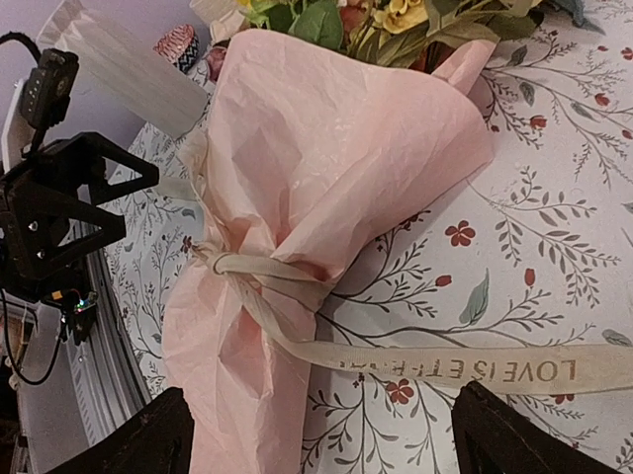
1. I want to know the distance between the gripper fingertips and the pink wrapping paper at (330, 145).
13.5 cm.
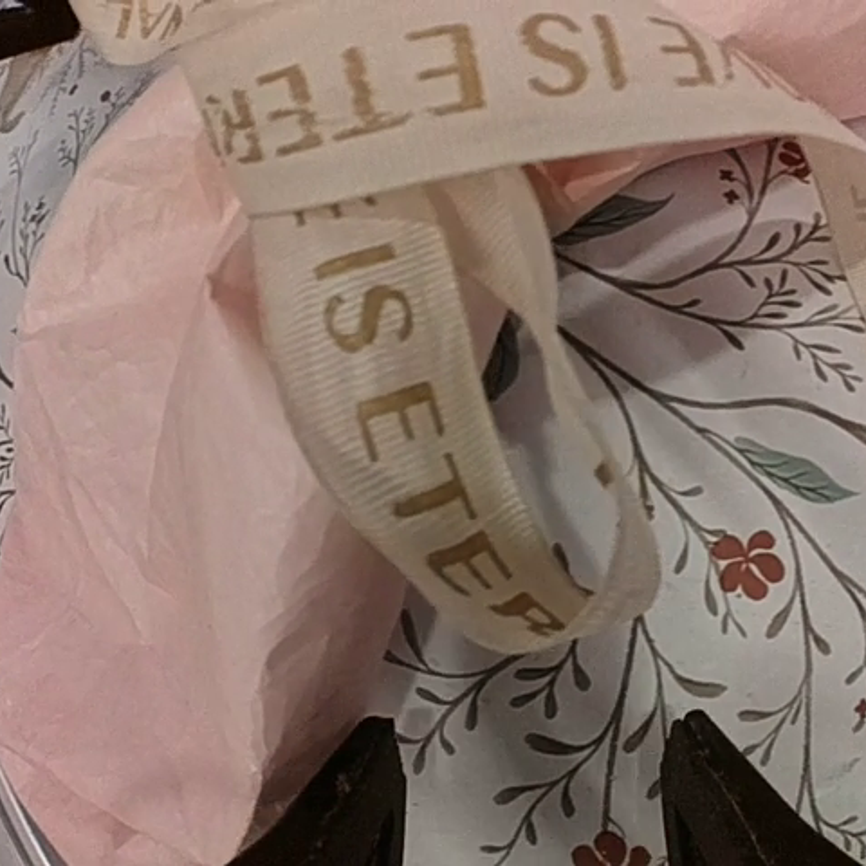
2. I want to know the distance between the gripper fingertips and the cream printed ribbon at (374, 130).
9.3 cm.
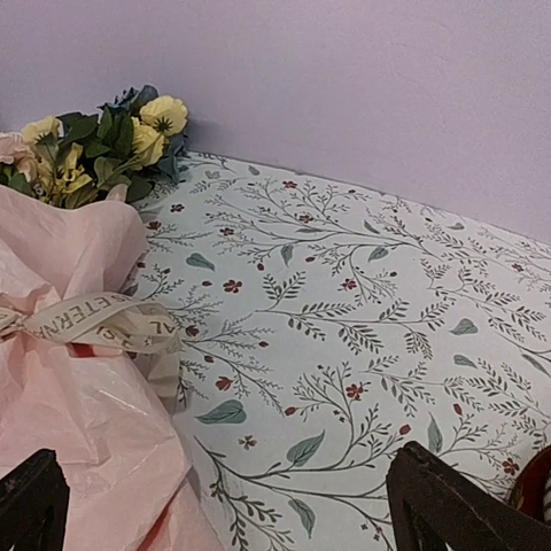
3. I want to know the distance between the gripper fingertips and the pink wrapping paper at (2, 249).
23.6 cm.
